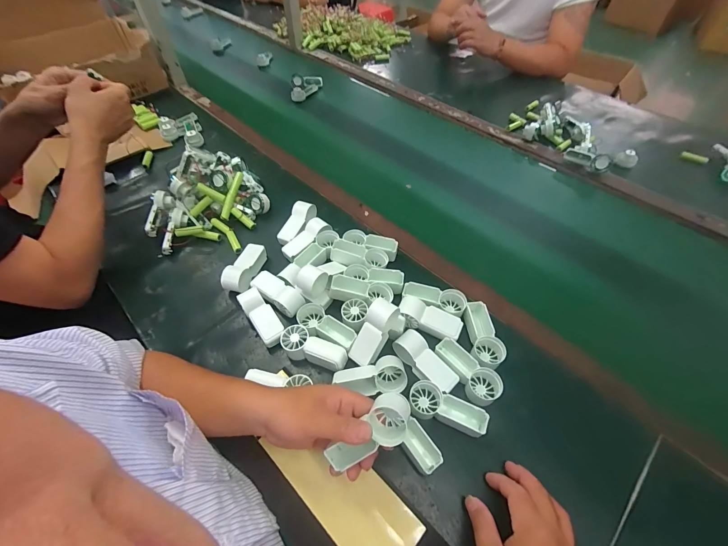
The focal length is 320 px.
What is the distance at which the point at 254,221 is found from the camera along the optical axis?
0.621 m

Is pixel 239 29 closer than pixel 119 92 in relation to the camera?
No

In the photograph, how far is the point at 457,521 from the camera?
0.346 metres

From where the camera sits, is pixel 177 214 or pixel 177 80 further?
pixel 177 80

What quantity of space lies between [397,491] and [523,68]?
1.233 metres

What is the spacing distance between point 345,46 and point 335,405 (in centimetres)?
120.7

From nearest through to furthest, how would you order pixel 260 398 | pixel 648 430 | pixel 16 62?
1. pixel 260 398
2. pixel 648 430
3. pixel 16 62

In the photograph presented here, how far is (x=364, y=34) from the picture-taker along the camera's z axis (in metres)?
1.127

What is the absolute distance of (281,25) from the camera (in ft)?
4.227

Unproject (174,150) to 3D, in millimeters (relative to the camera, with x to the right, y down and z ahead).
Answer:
(-460, -296, 784)

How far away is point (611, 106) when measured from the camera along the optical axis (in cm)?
87.1

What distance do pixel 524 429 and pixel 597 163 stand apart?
603mm

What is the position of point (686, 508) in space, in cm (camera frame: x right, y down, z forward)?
(34.4, 25.1, 34.5)

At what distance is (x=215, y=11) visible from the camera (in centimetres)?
142.0

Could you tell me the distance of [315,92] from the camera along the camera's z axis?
3.227ft

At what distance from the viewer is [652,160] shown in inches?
32.06

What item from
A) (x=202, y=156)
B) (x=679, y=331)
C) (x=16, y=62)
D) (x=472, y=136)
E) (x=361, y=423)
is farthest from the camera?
(x=16, y=62)

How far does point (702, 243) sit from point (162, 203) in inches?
39.57

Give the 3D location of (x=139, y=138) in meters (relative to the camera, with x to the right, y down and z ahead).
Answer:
(-0.542, -0.323, 0.780)

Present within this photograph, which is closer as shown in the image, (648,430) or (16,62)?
(648,430)

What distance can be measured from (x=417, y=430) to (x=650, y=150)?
937mm

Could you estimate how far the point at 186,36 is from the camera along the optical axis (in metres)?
1.191

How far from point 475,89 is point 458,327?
3.048ft
